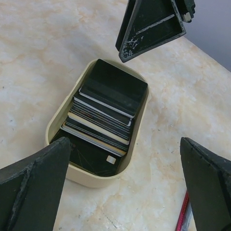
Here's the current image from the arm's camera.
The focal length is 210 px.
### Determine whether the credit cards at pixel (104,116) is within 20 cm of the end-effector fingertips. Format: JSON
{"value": true}

